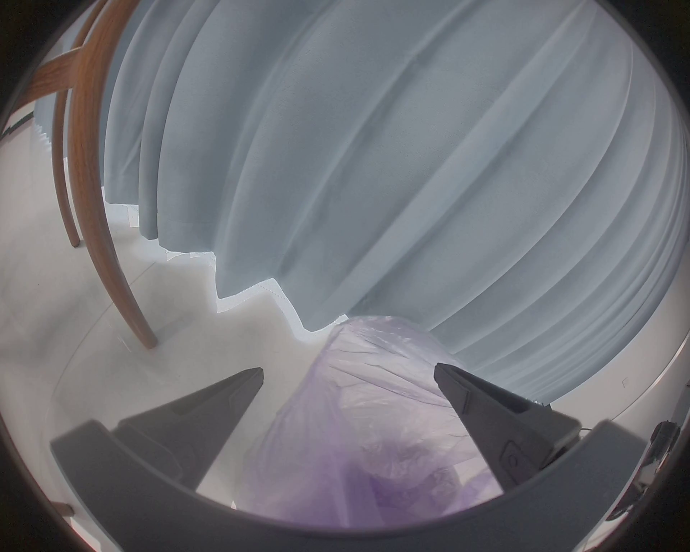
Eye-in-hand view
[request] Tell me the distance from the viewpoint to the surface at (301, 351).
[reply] 38.9 centimetres.
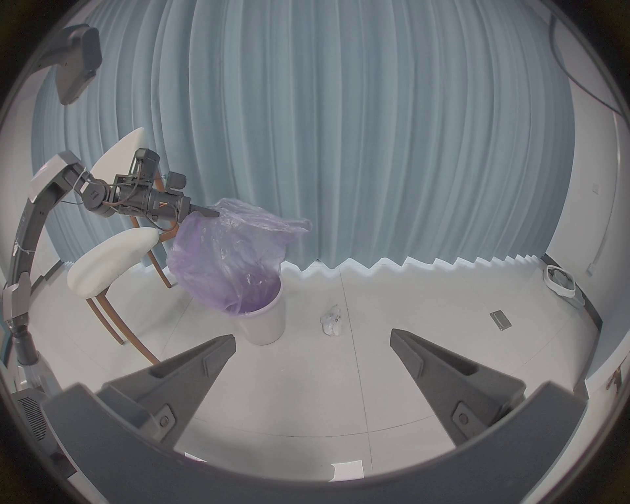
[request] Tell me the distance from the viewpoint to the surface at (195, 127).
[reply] 48.0 centimetres.
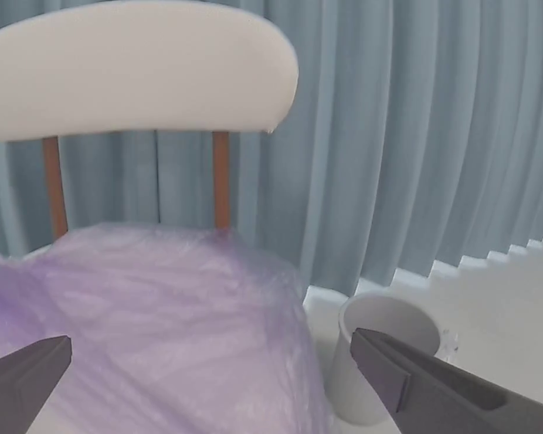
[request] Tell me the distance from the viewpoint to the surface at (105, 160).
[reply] 59.7 centimetres.
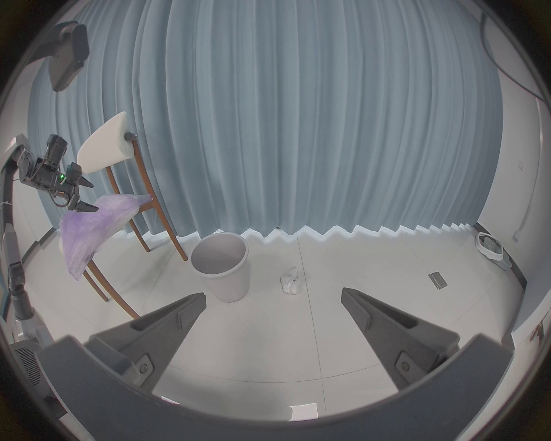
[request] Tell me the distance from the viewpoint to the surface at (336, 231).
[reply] 96.2 centimetres.
